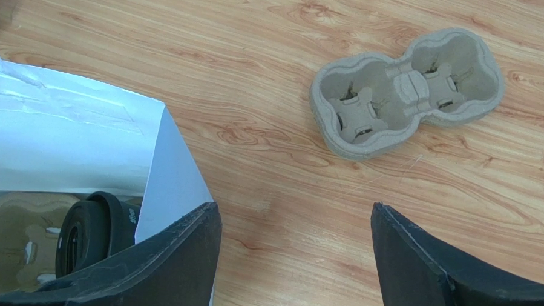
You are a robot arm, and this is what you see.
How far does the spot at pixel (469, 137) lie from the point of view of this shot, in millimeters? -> 465 mm
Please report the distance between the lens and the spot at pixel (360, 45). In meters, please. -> 0.491 m
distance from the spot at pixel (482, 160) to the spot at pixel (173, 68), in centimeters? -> 38.6 cm
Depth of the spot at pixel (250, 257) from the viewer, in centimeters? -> 41.2 cm
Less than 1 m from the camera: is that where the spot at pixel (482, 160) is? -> Yep
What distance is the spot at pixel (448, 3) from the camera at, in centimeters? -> 51.8 cm
